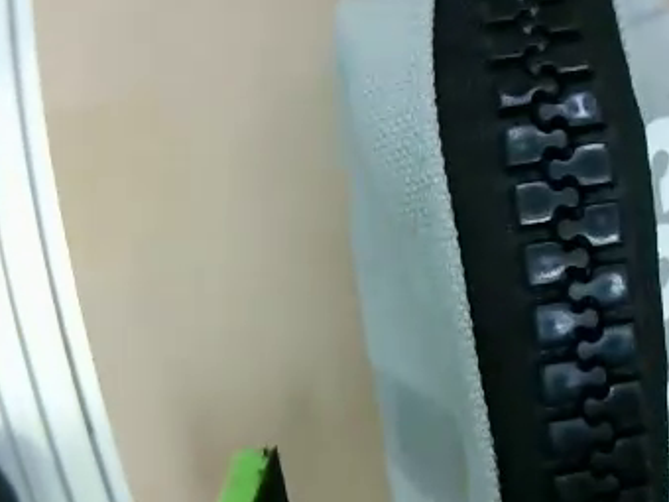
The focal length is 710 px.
- pixel (103, 233) z-depth: 0.198 m
- pixel (587, 408) z-depth: 0.094 m
- pixel (331, 239) z-depth: 0.186 m
